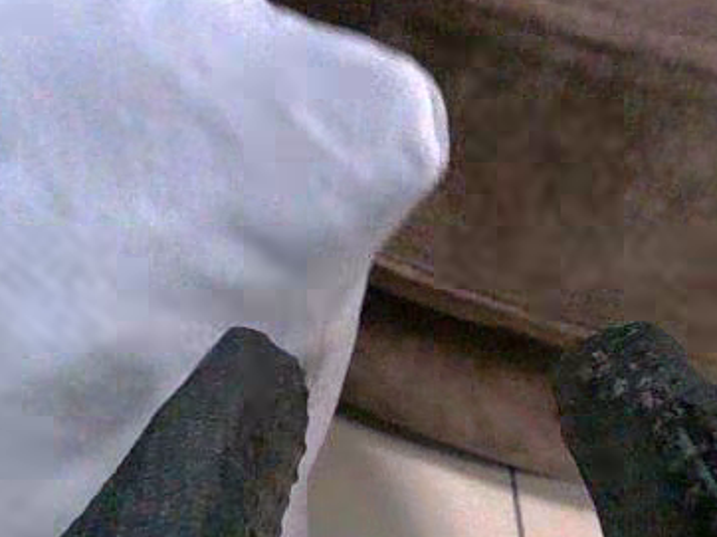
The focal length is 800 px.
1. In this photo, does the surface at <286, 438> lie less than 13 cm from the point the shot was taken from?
yes
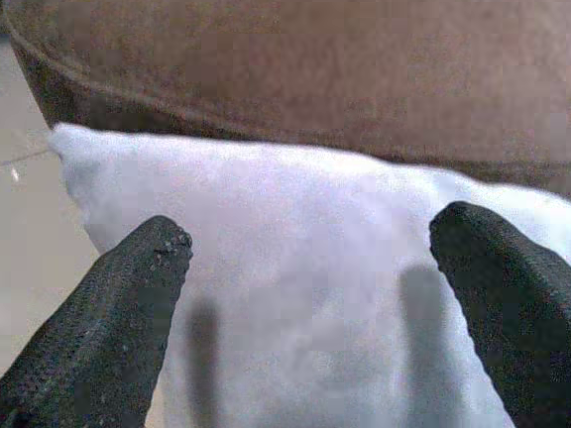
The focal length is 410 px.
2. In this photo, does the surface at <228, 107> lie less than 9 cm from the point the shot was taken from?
no
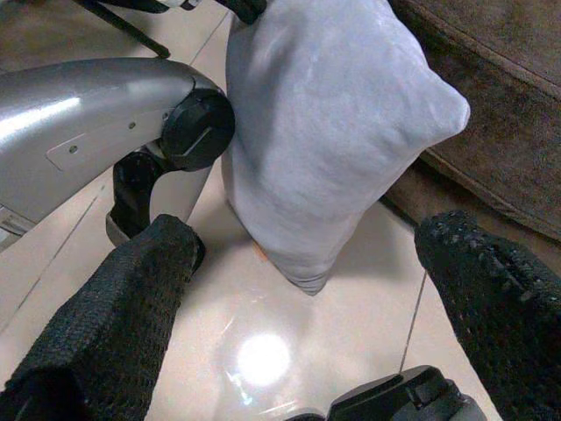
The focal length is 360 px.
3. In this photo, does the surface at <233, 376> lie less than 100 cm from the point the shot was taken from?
yes
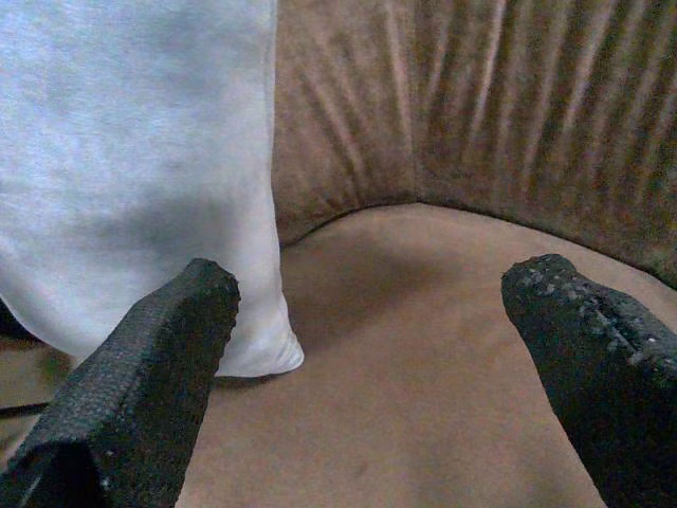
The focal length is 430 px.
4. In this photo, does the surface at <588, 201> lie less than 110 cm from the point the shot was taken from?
yes
